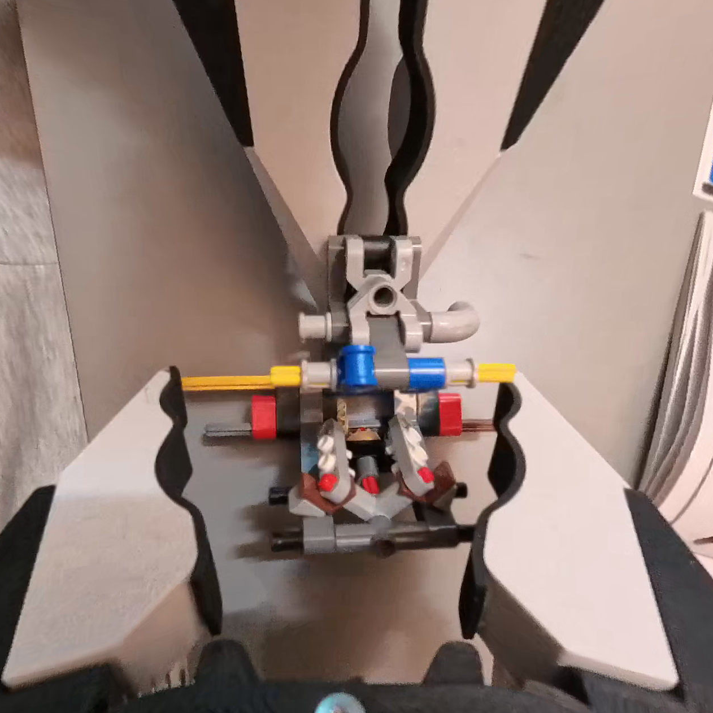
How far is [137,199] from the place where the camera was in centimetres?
17.1

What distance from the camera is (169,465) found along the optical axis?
0.094 m

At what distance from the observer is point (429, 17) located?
0.100 meters

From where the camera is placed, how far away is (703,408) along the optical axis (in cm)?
16.7

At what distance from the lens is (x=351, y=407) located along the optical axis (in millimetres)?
135

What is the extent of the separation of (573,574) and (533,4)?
4.28 inches

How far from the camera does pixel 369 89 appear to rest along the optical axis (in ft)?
0.627

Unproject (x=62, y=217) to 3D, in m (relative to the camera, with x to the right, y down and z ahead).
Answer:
(-0.106, -0.049, 0.166)

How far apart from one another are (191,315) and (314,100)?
0.294 ft

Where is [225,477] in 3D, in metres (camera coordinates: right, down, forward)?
(-0.048, 0.045, 0.159)

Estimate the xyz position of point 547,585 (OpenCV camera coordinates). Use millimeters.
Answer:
(29, 35, 66)

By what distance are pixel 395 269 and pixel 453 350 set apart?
0.069m

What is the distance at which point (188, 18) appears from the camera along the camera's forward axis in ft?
0.313

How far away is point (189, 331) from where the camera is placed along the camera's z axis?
0.166 m

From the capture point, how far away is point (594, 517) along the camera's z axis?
0.258 feet

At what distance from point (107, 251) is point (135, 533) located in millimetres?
128

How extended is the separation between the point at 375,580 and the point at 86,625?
0.121 meters

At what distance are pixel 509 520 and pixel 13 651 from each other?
0.076m
